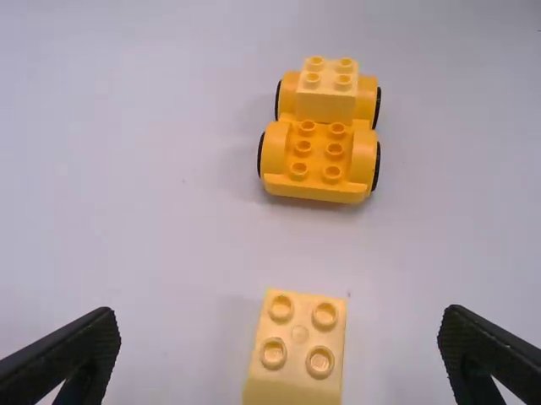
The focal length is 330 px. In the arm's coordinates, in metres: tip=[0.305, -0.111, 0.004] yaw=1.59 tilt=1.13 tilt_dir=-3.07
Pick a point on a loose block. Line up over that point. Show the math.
Loose block: at (296, 391)
Going straight down, the gripper lands at: (286, 349)
Offset right in the image ~ 0.003 m
Offset up in the image ~ -0.013 m
Image right, in the arm's axes = (cos(yaw), sin(yaw)) = (cos(1.59), sin(1.59)) = (-0.019, 1.000)
Image up, in the arm's axes = (-sin(yaw), cos(yaw)) = (-1.000, -0.019)
Move = offset right * image right + offset up * image up = 0.003 * (-0.019, 1.000) + (-0.013) * (-1.000, -0.019) = (0.013, 0.003) m
Target = tip + move = (0.305, -0.111) + (0.013, 0.003) = (0.318, -0.108) m
Distance to move = sqrt(0.013**2 + 0.003**2) = 0.013 m
Lined up before moving (within 0.02 m)? 0.013 < 0.02, so yes
